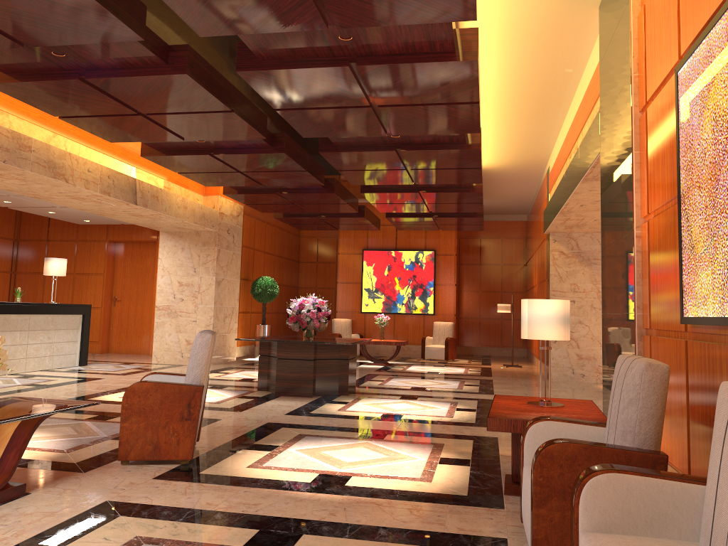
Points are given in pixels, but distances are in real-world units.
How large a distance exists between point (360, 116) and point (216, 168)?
141 inches

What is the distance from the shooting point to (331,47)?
535 cm

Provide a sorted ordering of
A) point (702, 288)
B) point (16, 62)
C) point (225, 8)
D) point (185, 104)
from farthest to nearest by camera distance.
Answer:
point (185, 104) → point (16, 62) → point (225, 8) → point (702, 288)

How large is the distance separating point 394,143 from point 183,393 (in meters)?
4.78

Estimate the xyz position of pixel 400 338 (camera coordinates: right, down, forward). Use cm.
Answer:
(98, 243, 1681)

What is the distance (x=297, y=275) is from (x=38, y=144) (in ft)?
40.0

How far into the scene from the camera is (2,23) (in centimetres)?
485

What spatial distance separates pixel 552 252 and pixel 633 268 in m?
7.29

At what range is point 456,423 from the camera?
6.70 m

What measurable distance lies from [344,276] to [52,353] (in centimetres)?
805

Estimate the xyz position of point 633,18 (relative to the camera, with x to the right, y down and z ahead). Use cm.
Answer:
(205, -175, 479)

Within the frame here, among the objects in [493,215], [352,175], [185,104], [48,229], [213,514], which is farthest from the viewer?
[493,215]

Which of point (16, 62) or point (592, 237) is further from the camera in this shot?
point (592, 237)

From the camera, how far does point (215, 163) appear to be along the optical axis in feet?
30.7

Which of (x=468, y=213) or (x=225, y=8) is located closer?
(x=225, y=8)

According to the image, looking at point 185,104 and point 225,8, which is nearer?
point 225,8

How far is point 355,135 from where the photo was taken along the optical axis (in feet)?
25.1

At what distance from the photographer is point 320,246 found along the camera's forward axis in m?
19.8

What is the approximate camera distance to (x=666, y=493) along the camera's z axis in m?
2.27

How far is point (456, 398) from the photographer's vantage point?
28.6 feet

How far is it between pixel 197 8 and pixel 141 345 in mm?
11875

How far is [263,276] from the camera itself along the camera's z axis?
15.2 meters

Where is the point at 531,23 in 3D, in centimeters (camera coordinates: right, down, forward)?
(174, -233, 655)
